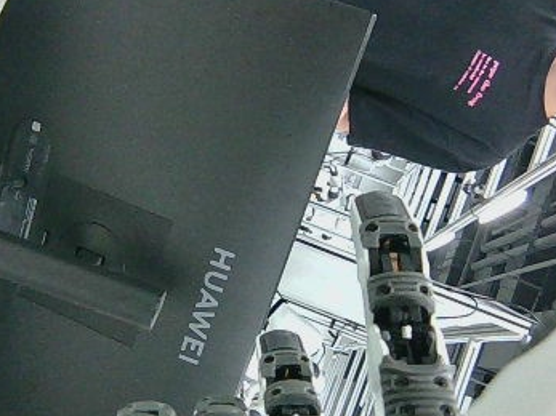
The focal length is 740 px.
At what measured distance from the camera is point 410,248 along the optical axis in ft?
0.640

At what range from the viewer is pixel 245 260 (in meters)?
0.609

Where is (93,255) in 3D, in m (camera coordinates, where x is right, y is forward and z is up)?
(-0.159, 0.632, -0.041)

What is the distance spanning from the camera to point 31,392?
67.0 cm

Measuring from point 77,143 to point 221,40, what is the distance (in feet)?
0.497

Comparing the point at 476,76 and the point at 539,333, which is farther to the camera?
the point at 476,76

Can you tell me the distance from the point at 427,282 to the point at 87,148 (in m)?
0.482

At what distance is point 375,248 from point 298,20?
41.0 cm

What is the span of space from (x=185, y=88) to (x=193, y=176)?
71 millimetres

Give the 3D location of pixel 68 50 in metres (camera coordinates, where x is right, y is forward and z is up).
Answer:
(-0.175, 0.619, 0.131)

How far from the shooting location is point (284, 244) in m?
0.603

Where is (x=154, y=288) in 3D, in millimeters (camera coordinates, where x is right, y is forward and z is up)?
(-97, 578, -64)

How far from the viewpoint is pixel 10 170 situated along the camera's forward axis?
63.9 cm

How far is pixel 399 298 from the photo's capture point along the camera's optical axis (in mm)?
189

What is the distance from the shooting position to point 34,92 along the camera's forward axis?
63.0cm

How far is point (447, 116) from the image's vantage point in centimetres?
135.7

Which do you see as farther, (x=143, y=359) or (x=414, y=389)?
(x=143, y=359)

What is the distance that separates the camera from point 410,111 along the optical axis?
53.80 inches

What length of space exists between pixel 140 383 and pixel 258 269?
0.151 m

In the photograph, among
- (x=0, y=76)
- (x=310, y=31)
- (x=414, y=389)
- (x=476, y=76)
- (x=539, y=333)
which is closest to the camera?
(x=539, y=333)

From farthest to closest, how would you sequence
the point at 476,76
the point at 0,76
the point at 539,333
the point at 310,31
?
1. the point at 476,76
2. the point at 0,76
3. the point at 310,31
4. the point at 539,333

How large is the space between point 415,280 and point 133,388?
19.68 inches

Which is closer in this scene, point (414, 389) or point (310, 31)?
point (414, 389)
